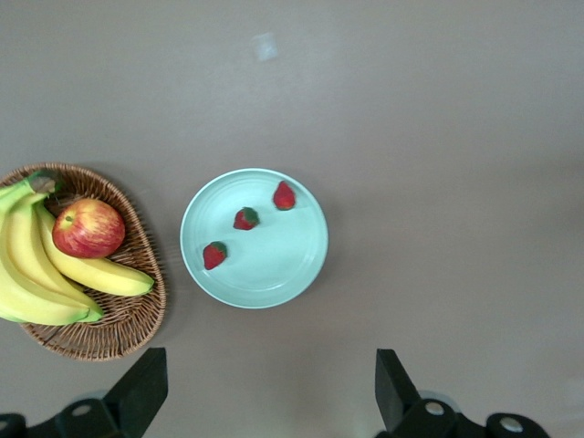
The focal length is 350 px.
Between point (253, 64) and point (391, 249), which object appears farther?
point (391, 249)

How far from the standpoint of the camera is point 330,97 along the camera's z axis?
0.465 meters

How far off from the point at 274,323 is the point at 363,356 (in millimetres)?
154

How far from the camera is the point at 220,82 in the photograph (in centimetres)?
45.2

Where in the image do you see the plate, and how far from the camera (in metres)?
(301, 270), 0.505 metres

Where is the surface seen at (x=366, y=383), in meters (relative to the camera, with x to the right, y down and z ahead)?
(0.116, 0.261, 0.571)

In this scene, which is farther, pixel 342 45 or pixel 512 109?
pixel 512 109

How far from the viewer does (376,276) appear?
0.528 metres

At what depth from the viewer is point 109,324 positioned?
20.04 inches

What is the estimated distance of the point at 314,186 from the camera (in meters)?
0.491

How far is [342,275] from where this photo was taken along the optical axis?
1.722 ft

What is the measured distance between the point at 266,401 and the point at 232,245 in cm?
26.9

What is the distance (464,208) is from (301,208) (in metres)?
0.239

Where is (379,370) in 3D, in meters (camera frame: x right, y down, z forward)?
(0.035, 0.060, 0.144)

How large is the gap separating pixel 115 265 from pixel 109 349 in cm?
13.1

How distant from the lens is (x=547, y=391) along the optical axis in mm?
596

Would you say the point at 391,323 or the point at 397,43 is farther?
the point at 391,323

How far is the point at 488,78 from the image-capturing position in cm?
47.2
